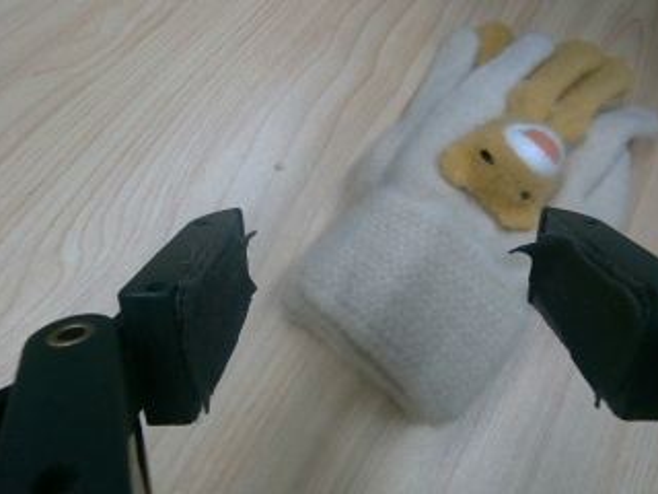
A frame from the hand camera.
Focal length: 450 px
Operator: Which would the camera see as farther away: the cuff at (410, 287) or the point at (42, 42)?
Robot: The point at (42, 42).
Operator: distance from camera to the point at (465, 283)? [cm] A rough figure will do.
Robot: 14 cm.
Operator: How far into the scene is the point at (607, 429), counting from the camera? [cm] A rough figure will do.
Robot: 17 cm.
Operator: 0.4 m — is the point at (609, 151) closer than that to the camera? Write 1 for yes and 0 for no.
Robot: 1
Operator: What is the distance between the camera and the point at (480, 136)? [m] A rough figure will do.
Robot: 0.15 m.
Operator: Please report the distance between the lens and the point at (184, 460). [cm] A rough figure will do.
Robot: 16 cm.
